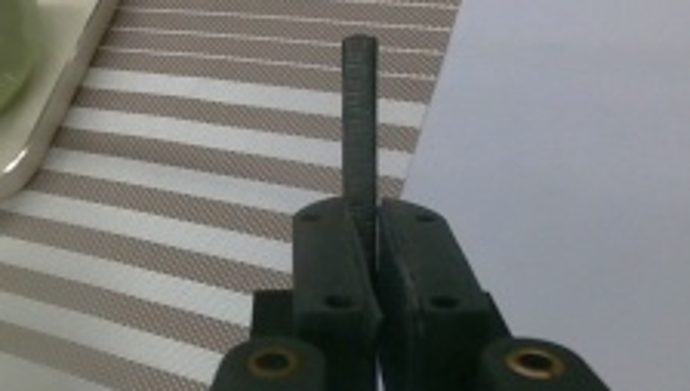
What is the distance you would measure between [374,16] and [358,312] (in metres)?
0.231

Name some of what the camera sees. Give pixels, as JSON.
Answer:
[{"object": "thin black chopstick", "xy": [361, 106]}]

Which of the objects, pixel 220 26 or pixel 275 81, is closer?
pixel 275 81

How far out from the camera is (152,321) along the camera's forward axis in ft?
0.788

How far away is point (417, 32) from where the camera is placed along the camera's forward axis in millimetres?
281

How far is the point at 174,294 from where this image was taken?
0.801ft

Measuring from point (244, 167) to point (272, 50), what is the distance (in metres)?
0.060

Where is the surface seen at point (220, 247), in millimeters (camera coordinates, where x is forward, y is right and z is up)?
(249, -47, -20)

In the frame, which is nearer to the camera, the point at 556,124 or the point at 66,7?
the point at 556,124

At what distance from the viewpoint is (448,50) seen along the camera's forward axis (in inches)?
10.75

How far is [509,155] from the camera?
9.59 inches

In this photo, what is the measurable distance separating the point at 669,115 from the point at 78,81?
245 mm

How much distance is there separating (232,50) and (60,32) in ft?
0.320

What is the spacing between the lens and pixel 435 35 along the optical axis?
0.278 metres

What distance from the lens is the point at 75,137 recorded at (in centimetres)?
29.4

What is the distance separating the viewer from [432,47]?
0.275 m

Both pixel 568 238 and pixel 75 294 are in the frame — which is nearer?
pixel 568 238

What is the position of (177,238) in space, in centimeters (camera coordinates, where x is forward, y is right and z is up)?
(25.5, -6.5, -1.7)
